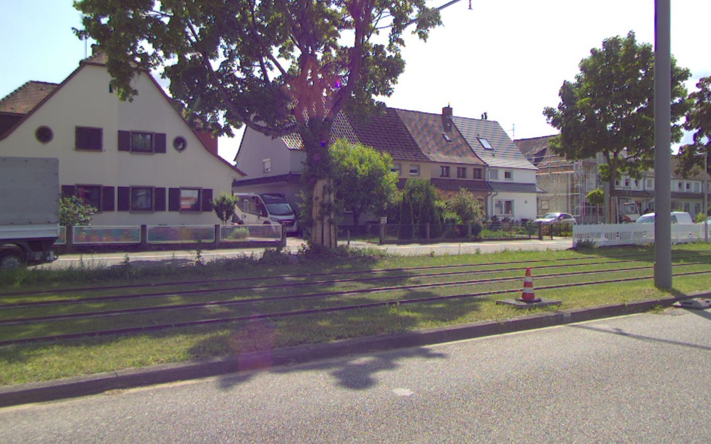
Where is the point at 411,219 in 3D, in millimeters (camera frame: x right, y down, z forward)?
(2979, -120, 30396)

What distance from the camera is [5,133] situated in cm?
2373

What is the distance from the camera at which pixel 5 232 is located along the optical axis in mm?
12299

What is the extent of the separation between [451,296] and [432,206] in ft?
71.3

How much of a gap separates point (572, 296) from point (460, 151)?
39433 millimetres

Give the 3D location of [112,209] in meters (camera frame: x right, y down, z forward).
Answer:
(-12.19, -0.57, 26.63)

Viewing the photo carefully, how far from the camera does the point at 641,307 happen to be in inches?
379

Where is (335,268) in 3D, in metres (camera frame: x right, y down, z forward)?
(-0.53, 1.17, 14.31)

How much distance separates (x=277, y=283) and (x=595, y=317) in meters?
5.85

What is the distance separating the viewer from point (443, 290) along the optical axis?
1080 centimetres

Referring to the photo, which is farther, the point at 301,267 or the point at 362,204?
the point at 362,204

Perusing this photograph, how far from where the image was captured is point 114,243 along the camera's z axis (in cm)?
2111

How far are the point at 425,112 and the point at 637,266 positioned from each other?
117ft

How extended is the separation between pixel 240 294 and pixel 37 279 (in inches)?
196

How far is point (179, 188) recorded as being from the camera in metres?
28.8

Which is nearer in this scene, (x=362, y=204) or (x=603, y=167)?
(x=603, y=167)

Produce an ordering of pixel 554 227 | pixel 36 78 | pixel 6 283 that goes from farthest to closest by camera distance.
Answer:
pixel 554 227, pixel 36 78, pixel 6 283

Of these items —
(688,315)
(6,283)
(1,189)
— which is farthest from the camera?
(1,189)

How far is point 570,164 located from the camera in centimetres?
5308

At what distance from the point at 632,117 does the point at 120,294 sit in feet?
76.9

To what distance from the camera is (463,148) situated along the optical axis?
49.0 meters

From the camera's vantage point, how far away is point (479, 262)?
16564mm

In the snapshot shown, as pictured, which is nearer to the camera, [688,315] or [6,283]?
[688,315]
